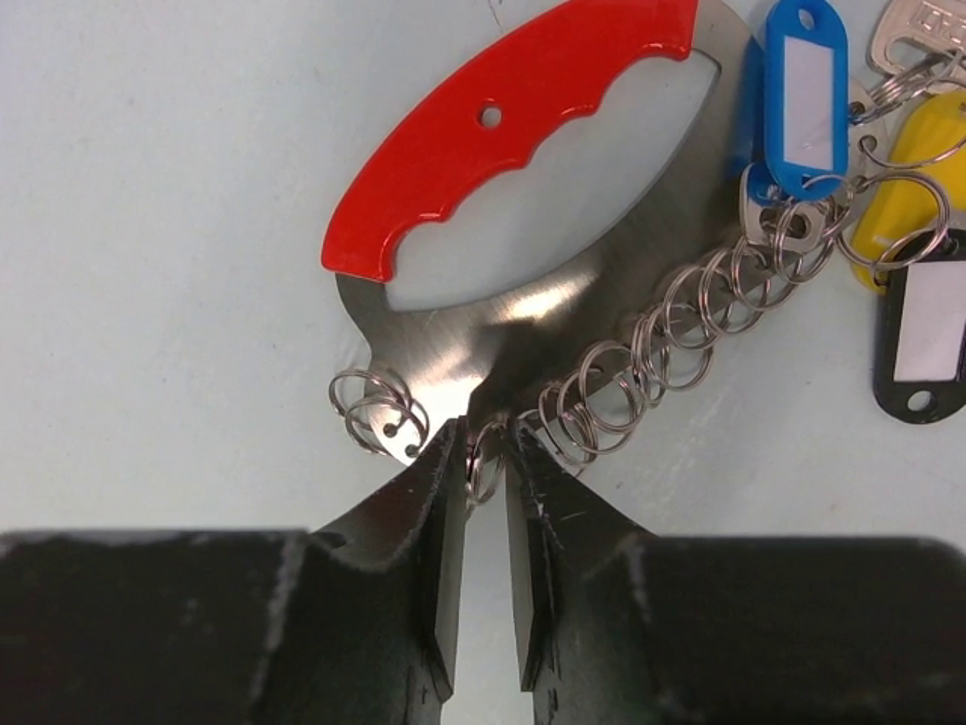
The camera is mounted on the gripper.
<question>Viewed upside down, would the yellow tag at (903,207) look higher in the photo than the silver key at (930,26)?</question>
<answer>Yes</answer>
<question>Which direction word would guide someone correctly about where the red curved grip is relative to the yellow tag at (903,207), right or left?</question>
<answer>Left</answer>
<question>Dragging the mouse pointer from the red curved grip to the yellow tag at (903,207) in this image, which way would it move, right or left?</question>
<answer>Right</answer>
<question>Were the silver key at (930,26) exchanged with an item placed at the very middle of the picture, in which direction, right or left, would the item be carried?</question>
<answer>Right</answer>
